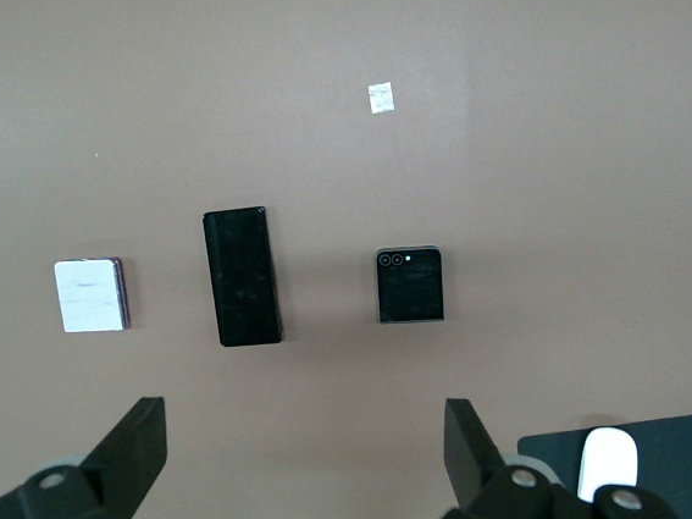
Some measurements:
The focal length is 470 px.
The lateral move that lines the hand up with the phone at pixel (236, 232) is 10.2 cm left.
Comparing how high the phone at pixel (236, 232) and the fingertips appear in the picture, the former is higher.
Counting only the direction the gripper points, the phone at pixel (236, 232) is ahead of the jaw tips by 37.0 cm.
